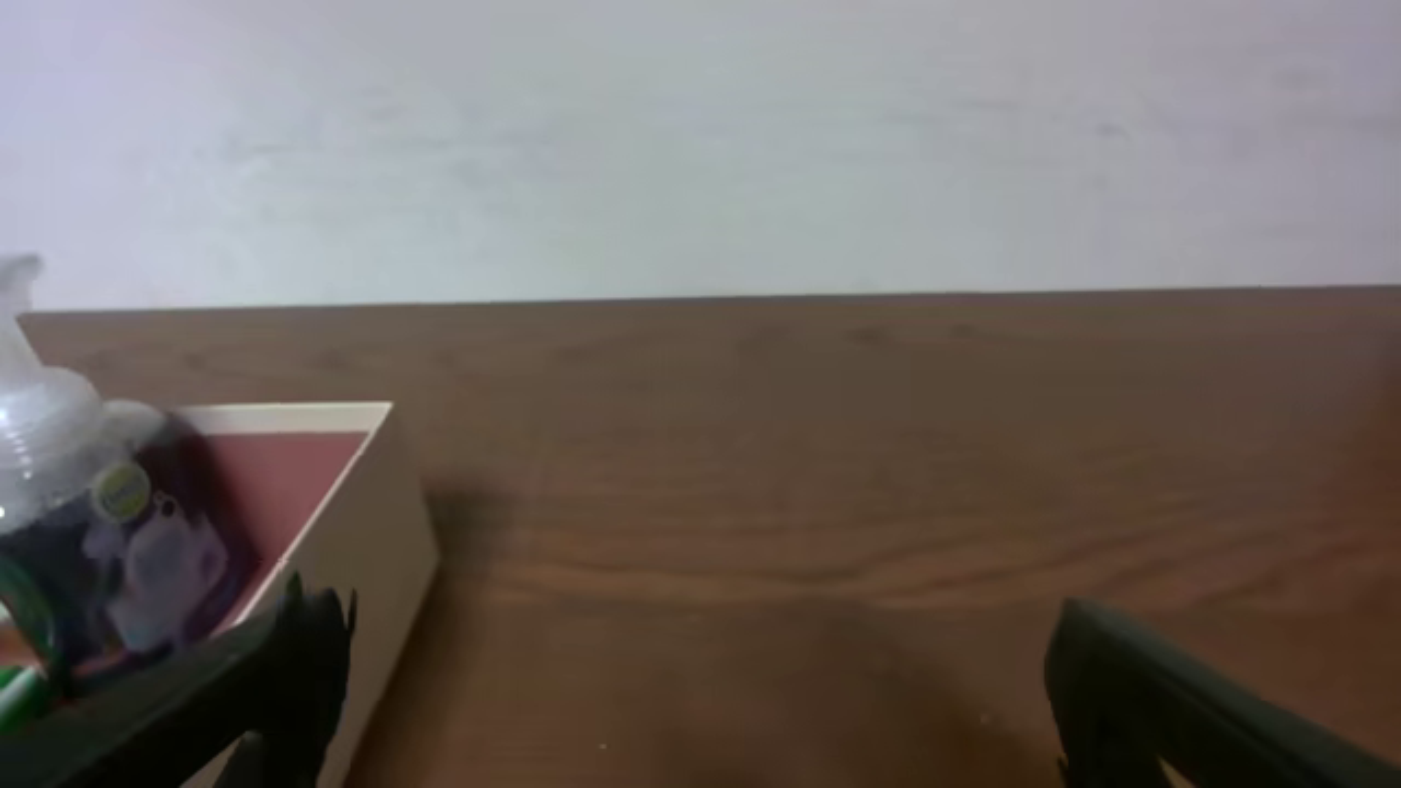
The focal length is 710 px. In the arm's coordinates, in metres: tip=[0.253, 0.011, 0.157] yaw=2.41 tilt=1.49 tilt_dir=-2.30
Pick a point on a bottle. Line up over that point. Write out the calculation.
Bottle: at (88, 537)
Spot straight below the gripper: below the picture
Gap right in the picture: about -0.234 m
Gap up in the picture: about 0.134 m
Picture right, in the arm's axes = (cos(yaw), sin(yaw)) = (cos(2.41), sin(2.41)) = (-0.744, 0.668)
Picture up, in the arm's axes = (-sin(yaw), cos(yaw)) = (-0.668, -0.744)
Move = gap right * picture right + gap up * picture up = -0.234 * (-0.744, 0.668) + 0.134 * (-0.668, -0.744) = (0.085, -0.256) m
Target = tip + move = (0.253, 0.011) + (0.085, -0.256) = (0.338, -0.245) m
Distance to move = sqrt(0.085^2 + (-0.256)^2) = 0.270 m
Lined up before the move (within 0.02 m)? 0.270 >= 0.02, so no
